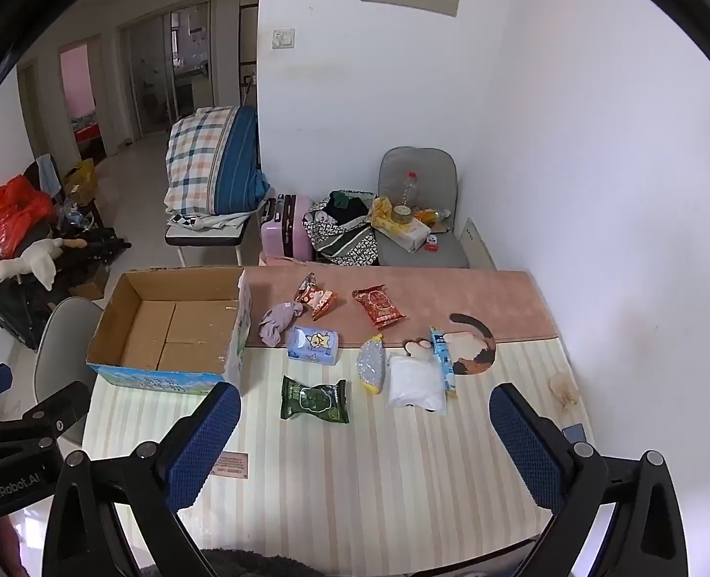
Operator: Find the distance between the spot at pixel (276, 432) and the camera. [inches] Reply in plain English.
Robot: Measured from the camera, the spot at pixel (276, 432) is 19.0 inches away.
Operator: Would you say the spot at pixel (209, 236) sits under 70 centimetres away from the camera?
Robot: no
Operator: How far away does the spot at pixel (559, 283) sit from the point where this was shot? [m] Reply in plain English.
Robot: The z-distance from the camera to the spot at pixel (559, 283) is 0.668 metres.
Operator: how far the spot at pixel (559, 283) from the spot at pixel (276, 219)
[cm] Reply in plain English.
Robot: The estimated distance from the spot at pixel (276, 219) to the spot at pixel (559, 283) is 108.5 centimetres.
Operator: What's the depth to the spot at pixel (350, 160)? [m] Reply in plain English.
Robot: From where the picture was taken, the spot at pixel (350, 160) is about 1.275 metres away.
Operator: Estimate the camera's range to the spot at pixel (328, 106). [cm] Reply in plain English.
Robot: Measured from the camera, the spot at pixel (328, 106) is 107.5 centimetres away.
